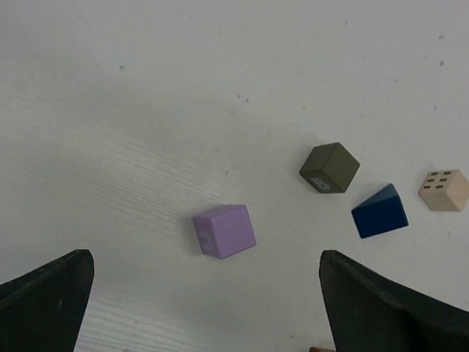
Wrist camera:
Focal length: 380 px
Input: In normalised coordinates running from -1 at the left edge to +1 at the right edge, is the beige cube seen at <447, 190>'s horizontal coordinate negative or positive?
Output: positive
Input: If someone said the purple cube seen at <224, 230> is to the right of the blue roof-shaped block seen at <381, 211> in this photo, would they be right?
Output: no
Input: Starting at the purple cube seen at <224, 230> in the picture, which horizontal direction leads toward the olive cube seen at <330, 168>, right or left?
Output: right
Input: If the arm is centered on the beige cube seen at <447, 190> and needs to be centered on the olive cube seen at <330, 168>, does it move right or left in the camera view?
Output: left
